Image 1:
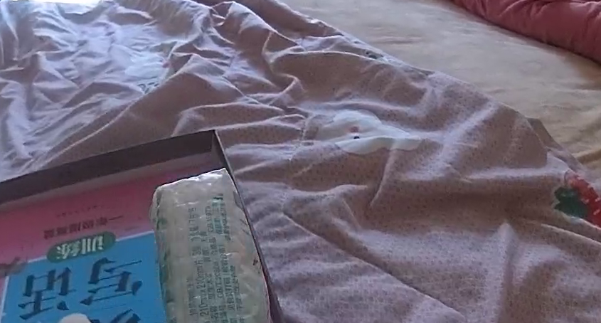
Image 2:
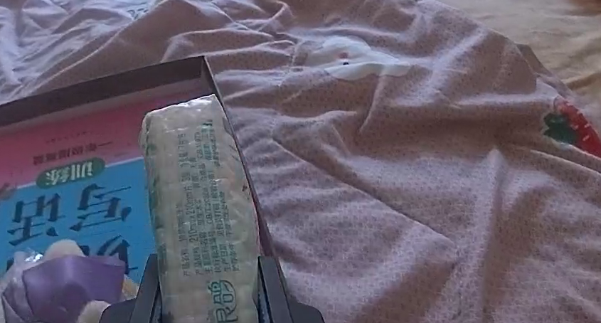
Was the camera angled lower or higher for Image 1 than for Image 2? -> higher
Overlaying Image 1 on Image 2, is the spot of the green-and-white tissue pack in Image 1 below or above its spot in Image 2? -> below
